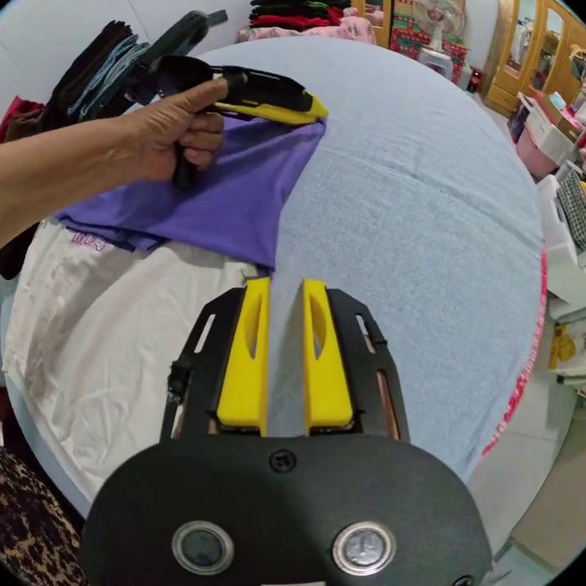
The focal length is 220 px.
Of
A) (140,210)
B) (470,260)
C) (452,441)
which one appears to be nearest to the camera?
(452,441)

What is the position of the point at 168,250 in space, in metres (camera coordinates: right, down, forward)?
(-0.147, -0.051, 0.235)

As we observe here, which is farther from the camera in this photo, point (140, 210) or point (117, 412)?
point (140, 210)

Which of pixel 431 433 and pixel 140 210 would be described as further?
pixel 140 210

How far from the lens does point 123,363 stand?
0.204m

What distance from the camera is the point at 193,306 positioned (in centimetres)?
21.2

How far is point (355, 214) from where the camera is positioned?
22.0 centimetres

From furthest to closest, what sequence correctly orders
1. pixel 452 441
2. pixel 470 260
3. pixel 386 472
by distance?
pixel 470 260, pixel 452 441, pixel 386 472

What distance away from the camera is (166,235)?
0.221 metres

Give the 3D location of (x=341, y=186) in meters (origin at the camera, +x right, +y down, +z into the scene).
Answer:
(0.056, -0.119, 0.232)

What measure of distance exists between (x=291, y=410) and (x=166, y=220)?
0.246 metres

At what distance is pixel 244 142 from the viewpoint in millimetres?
256

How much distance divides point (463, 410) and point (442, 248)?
0.157 m

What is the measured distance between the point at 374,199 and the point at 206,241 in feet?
0.602

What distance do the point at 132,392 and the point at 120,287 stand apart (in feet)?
0.434

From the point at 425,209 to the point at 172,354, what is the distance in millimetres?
309

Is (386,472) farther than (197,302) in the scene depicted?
No

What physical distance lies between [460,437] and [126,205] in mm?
485

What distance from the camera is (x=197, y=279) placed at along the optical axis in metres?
0.220

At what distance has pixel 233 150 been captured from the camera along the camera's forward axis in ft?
0.833

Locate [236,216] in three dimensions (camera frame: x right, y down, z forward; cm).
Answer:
(-5.8, -7.9, 21.9)

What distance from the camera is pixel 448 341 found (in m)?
0.173

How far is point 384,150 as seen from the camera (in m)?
0.239
